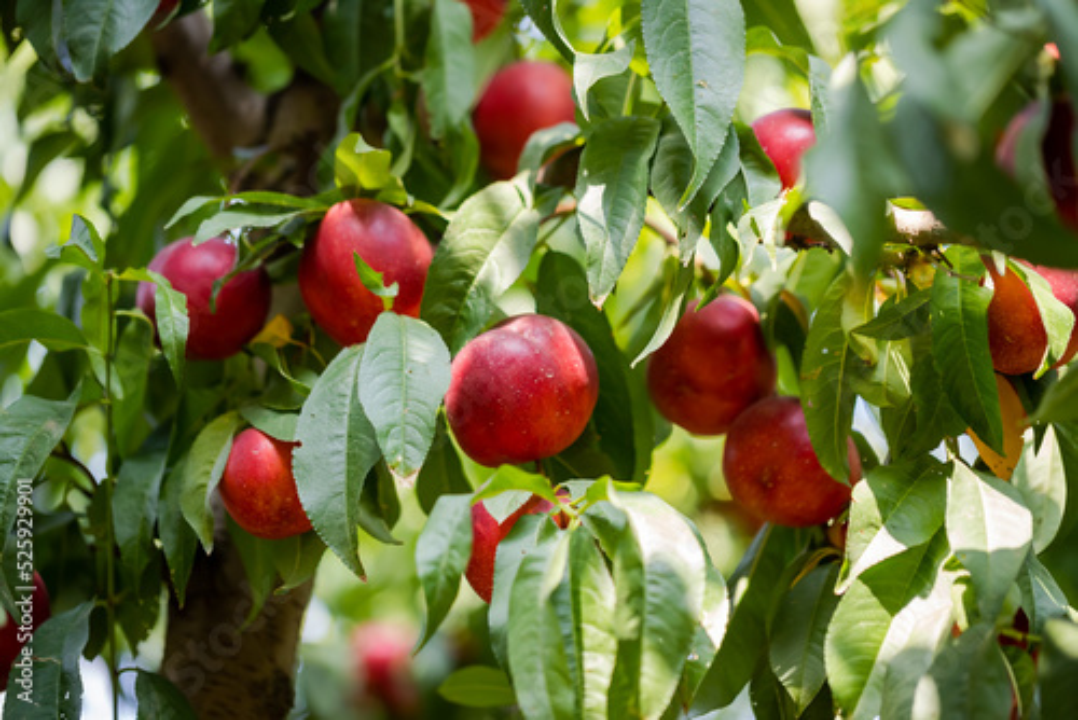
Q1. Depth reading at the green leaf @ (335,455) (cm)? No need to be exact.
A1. 72 centimetres

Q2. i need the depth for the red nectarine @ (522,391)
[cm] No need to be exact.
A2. 76 centimetres

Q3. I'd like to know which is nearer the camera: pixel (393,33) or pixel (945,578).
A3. Pixel (945,578)

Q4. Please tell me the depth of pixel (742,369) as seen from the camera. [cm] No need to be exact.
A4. 89 centimetres

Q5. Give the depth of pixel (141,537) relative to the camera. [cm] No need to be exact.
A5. 85 centimetres

